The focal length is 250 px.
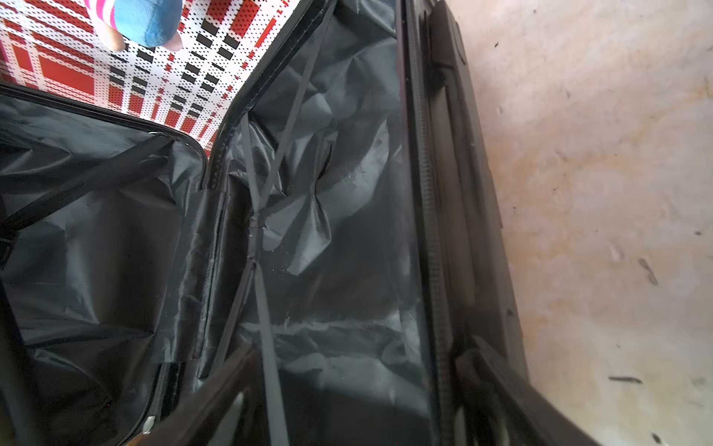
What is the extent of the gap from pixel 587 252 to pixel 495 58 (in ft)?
0.553

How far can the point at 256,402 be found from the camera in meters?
0.082

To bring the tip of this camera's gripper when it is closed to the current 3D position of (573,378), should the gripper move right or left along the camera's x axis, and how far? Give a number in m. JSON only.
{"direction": "right", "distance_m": 0.121}

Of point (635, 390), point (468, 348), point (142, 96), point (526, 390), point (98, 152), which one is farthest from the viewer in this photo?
point (142, 96)

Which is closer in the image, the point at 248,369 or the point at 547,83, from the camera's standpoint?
the point at 248,369

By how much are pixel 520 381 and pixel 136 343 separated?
1.373 feet

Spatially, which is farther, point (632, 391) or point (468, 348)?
point (632, 391)

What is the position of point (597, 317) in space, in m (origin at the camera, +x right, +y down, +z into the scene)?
(0.134, 0.050, 0.138)

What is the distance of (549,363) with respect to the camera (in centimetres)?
14.8

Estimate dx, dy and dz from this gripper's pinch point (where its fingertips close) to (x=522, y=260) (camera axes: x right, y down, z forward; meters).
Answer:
(0.113, -0.025, 0.075)

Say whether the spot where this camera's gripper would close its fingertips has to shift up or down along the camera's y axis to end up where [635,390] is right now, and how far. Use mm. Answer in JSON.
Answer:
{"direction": "down", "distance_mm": 28}

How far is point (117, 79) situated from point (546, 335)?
0.724 m

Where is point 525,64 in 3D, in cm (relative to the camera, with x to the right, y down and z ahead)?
(13.7, -11.7, 20.1)

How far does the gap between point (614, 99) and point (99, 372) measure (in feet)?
1.762

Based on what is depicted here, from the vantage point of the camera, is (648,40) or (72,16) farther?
(72,16)

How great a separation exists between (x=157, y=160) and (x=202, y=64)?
222 millimetres

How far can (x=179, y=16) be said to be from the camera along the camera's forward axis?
312 millimetres

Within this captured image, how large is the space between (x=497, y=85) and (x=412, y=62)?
0.464 feet

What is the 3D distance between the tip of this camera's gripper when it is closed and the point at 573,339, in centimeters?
13.4

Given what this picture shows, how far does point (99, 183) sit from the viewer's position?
0.310 metres

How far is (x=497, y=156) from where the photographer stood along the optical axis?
0.652ft

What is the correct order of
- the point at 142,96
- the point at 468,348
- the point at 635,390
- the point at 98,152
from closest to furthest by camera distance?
the point at 468,348
the point at 635,390
the point at 98,152
the point at 142,96

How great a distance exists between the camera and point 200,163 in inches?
13.02

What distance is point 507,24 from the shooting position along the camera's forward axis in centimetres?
22.3

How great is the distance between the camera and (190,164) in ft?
1.091

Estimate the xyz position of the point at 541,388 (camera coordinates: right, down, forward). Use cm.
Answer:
(11.0, 9.3, 14.7)

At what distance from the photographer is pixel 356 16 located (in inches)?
6.70
